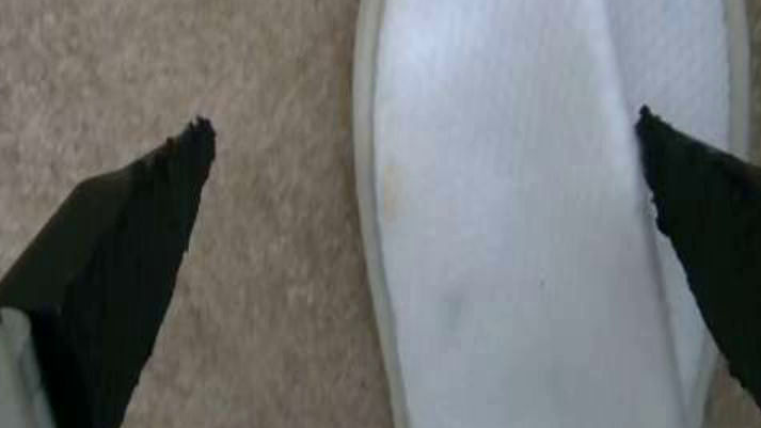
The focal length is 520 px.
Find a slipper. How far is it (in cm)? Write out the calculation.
Location: (556, 130)
Opposite edges: (352, 125), (749, 125)
Size in pixels = 749 - 352 = 397 px
True size ≈ 11.3 cm
Depth = focal length × true size / size in pixels = 520 × 11.3 / 397 = 14.8 cm
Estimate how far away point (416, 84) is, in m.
0.14
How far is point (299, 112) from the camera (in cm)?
17.0
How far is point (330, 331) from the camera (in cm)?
18.0
